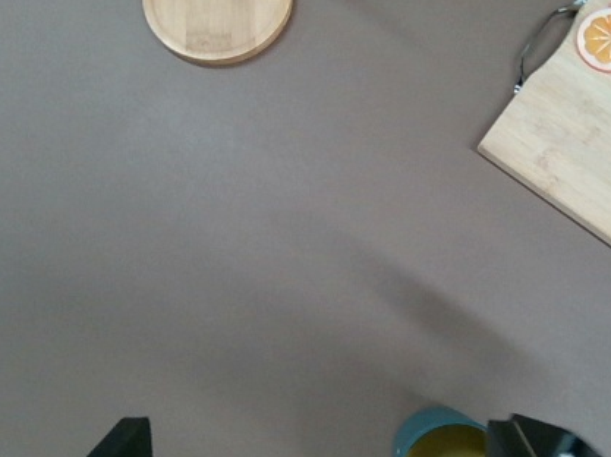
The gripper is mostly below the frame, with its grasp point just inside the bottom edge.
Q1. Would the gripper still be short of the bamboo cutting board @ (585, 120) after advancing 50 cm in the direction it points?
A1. no

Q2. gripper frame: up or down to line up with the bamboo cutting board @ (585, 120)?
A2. Go up.

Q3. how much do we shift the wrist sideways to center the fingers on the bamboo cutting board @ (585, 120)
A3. Around 20.4 cm right.

